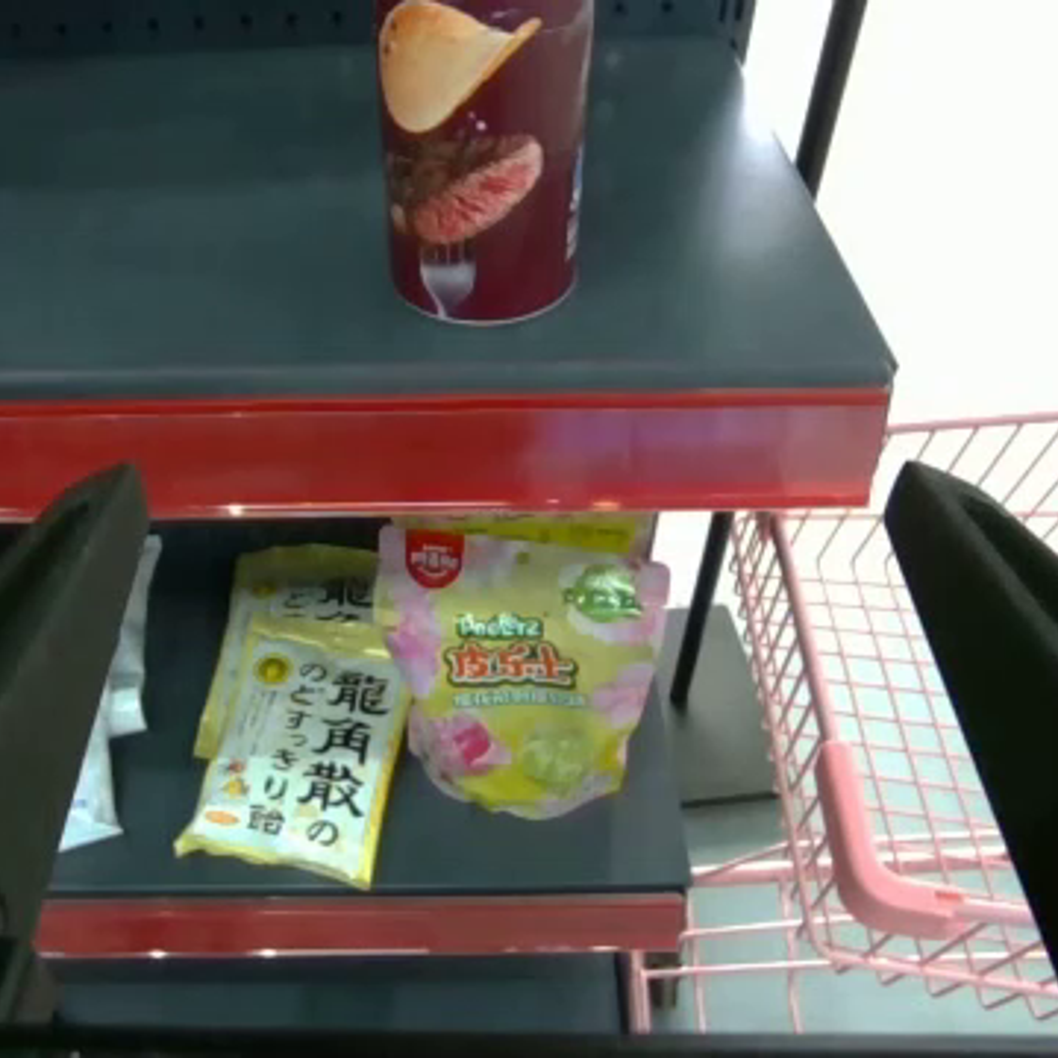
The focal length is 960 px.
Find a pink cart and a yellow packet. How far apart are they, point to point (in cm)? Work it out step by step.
Pink cart: at (856, 850), depth ≈ 41.3 cm
Yellow packet: at (310, 739), depth ≈ 66.5 cm
Gap in the image plane ≈ 26.9 cm
Depth gap = 66.5 - 41.3 = 25.2 cm
Distance = √(gap in the image plane² + depth gap²) = √(26.9² + 25.2²) = 36.9 cm
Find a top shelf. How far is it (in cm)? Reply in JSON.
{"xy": [148, 265], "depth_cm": 35.9}
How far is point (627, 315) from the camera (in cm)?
32.2
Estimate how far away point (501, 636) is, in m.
0.566
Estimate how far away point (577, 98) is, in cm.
27.4
